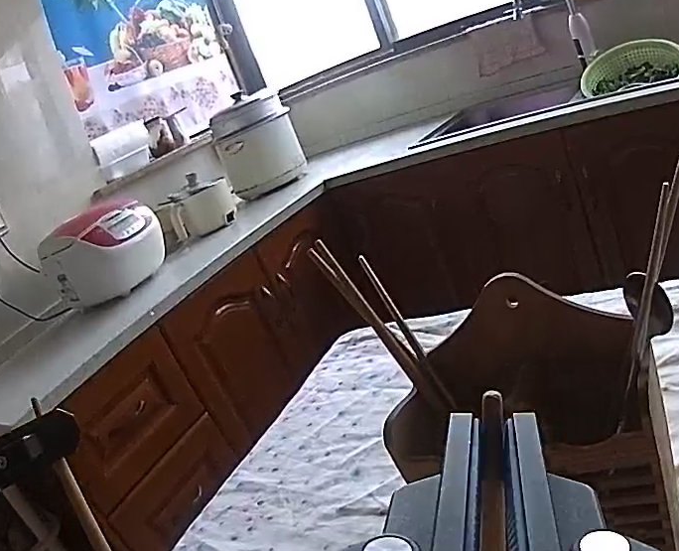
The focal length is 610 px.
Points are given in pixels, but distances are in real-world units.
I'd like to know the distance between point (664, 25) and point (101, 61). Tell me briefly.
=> Straight-line distance, point (664, 25) to point (101, 61): 1893 millimeters.
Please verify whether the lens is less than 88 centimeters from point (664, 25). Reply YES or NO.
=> NO
